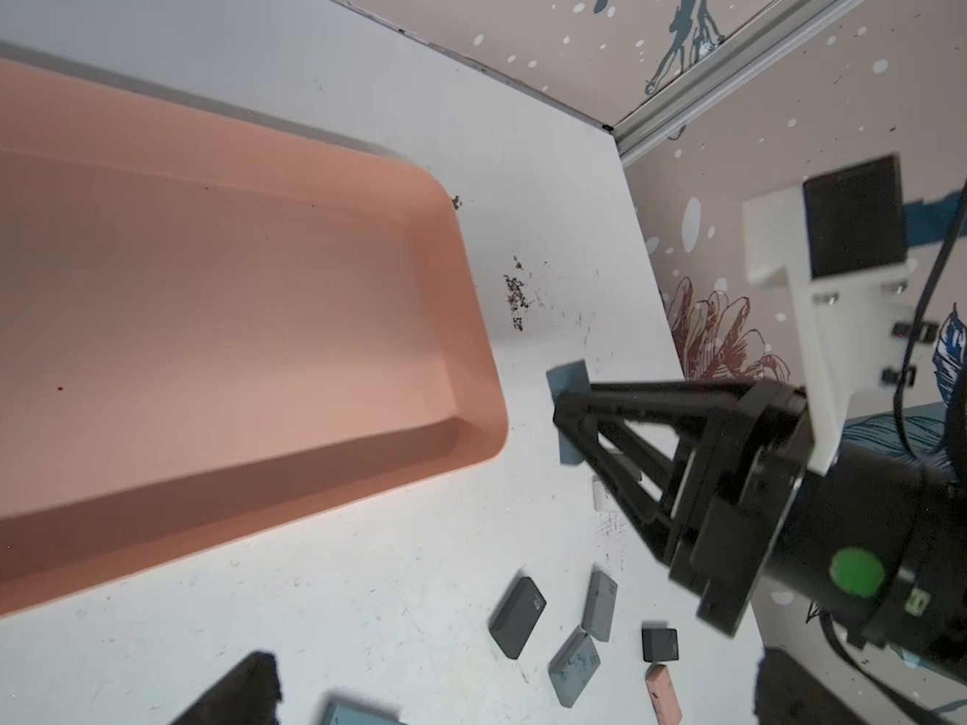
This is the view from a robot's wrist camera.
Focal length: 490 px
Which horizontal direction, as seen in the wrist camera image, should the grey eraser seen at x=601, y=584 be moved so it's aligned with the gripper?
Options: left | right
left
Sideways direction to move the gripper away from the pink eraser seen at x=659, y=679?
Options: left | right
left
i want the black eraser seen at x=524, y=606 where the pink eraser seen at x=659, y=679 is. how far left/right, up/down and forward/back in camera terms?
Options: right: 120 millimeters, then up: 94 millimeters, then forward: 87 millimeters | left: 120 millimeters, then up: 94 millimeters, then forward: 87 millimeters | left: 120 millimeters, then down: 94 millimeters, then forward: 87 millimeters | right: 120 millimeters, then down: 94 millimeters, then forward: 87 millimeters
right: 120 millimeters, then down: 94 millimeters, then forward: 87 millimeters
